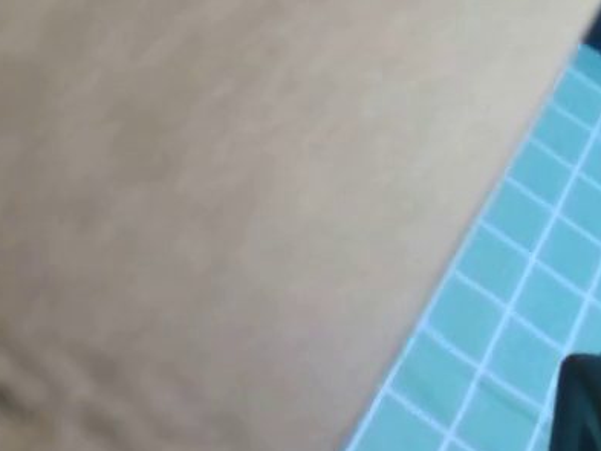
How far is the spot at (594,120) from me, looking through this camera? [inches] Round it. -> Along the camera's viewing axis, the spot at (594,120) is 26 in out.
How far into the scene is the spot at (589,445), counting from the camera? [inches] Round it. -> The spot at (589,445) is at a depth of 4 in.
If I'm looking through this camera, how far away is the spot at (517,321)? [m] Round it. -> Looking through the camera, the spot at (517,321) is about 0.53 m away.
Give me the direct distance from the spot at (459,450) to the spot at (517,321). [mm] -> In the real scene, the spot at (459,450) and the spot at (517,321) are separated by 96 mm, point to point.
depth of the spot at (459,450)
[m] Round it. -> In camera coordinates, the spot at (459,450) has a depth of 0.47 m.
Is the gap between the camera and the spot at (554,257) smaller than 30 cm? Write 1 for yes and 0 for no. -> 0
